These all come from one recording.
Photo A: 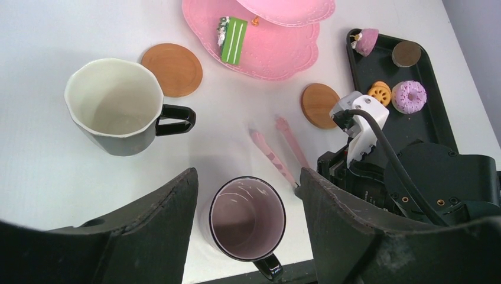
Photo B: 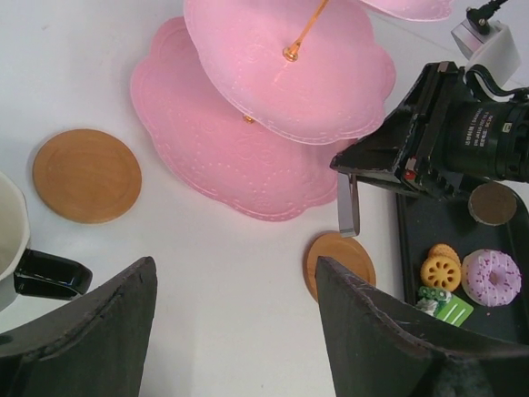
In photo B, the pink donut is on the right.
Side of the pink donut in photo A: right.
